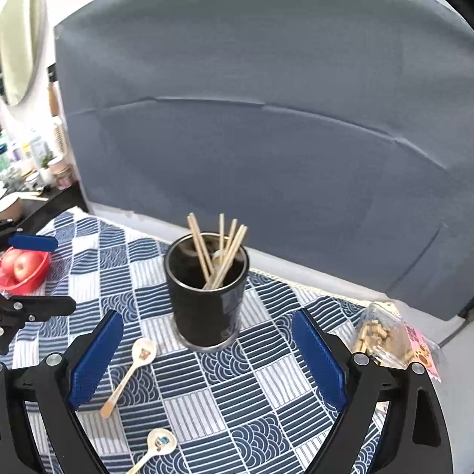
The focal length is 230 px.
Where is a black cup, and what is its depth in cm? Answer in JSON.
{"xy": [207, 293], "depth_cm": 24.4}
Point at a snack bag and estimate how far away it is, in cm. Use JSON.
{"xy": [389, 341], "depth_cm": 28.4}
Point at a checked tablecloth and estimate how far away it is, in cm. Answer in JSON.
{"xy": [280, 379], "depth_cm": 30.5}
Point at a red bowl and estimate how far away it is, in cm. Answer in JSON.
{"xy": [29, 279], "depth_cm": 38.3}
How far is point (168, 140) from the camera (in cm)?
42.1
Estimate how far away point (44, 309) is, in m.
0.14
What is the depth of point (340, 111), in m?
0.25
